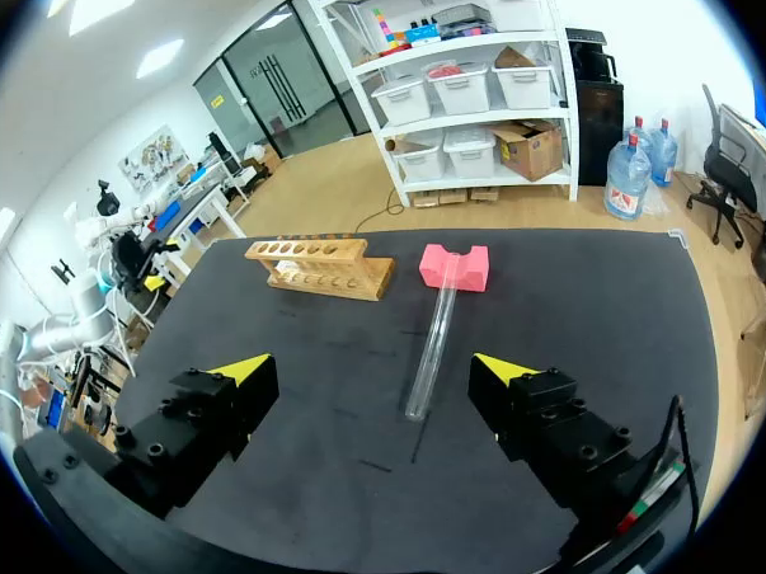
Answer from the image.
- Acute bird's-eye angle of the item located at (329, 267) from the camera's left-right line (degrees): 18
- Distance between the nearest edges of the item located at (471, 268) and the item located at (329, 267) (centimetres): 5.3
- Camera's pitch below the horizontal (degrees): 46
